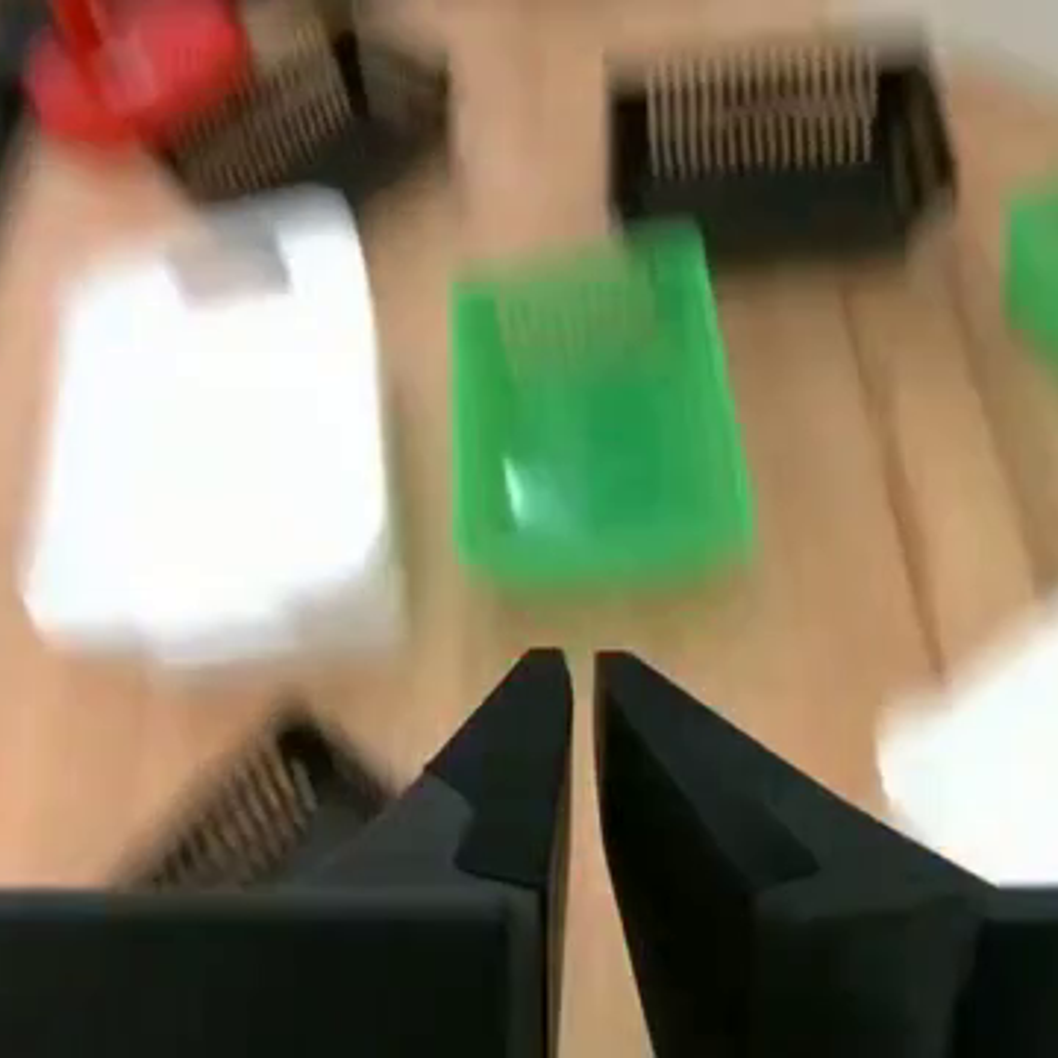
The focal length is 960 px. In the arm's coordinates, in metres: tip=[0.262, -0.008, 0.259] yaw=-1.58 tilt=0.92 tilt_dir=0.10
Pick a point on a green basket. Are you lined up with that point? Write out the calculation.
Green basket: at (603, 483)
Spot straight below the gripper: (626, 999)
Offset right in the picture ≈ 0.005 m (measured in the arm's xy plane; from this camera angle, the point appears left of the landing spot)
Offset up in the picture ≈ 0.216 m
Picture right, in the arm's axes = (cos(yaw), sin(yaw)) = (cos(-1.58), sin(-1.58)) = (-0.009, -1.000)
Picture up, in the arm's axes = (-sin(yaw), cos(yaw)) = (1.000, -0.009)
Move = offset right × picture right + offset up × picture up = 0.005 × (-0.009, -1.000) + 0.216 × (1.000, -0.009) = (0.216, -0.007) m
Goal = tip + move = (0.262, -0.008) + (0.216, -0.007) = (0.478, -0.015) m
Length of the move = √(0.216² + (-0.007)²) = 0.216 m
Lined up (within 0.02 m)? 0.216 ≥ 0.02, so no
